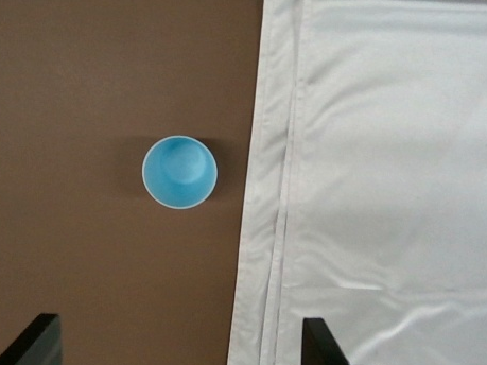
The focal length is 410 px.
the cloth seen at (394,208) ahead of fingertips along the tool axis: 13.7 inches
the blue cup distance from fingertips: 13.7 inches
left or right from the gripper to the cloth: right
